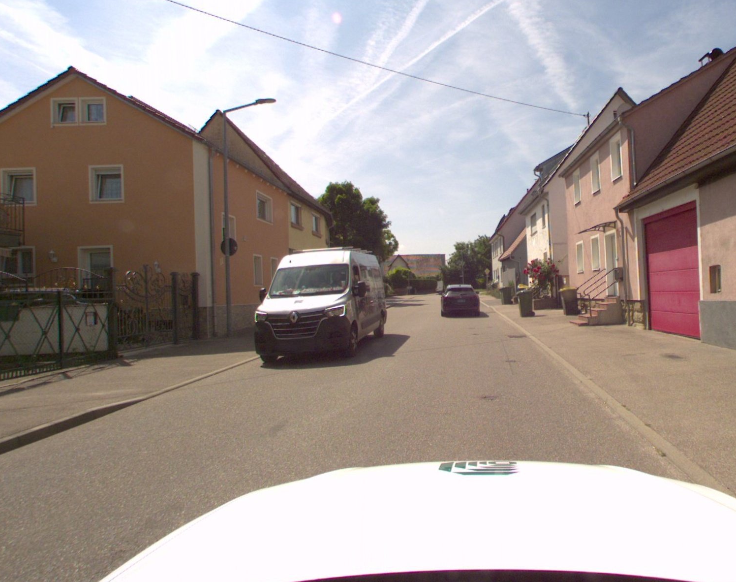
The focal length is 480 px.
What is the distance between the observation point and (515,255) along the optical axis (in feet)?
113

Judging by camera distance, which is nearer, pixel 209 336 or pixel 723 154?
pixel 723 154

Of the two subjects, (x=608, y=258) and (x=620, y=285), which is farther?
(x=608, y=258)

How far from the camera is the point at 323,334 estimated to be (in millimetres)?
10627

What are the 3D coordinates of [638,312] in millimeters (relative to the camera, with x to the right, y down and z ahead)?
(7521, 615, 12022)

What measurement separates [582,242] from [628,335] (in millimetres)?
6938

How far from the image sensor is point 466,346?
11.3 metres

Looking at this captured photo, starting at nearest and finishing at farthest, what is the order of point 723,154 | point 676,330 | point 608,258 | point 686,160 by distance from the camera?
point 723,154, point 686,160, point 676,330, point 608,258

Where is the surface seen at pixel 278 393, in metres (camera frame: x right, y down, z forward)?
(-1.24, 1.51, 7.66)

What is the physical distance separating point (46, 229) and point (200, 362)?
9019 mm

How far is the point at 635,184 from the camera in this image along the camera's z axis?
11.9 metres

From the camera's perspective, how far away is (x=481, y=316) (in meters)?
20.4

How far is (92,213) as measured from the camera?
1720 cm

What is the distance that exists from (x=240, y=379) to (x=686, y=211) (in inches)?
389

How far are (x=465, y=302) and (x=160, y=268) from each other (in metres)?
11.2

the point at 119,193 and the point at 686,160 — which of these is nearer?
the point at 686,160

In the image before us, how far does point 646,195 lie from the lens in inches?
414

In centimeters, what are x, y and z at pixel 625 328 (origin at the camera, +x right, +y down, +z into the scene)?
(717, 104, 1215)

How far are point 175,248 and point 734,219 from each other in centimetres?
1550

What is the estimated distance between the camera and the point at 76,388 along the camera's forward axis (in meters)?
9.57

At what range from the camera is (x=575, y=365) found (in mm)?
7838

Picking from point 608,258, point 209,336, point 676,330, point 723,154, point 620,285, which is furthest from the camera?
point 209,336

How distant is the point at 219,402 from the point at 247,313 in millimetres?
12228
